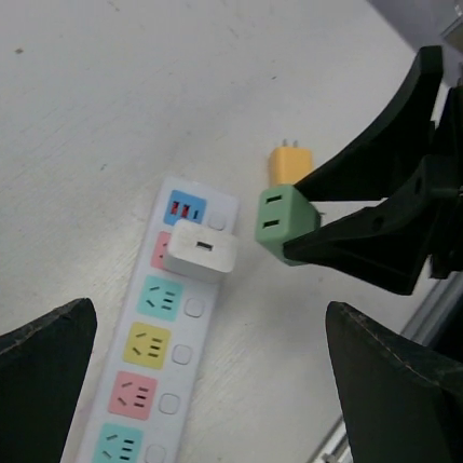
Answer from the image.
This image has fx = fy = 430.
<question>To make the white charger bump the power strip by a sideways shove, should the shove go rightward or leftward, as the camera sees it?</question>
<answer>leftward</answer>
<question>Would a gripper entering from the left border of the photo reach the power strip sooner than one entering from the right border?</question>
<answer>yes</answer>
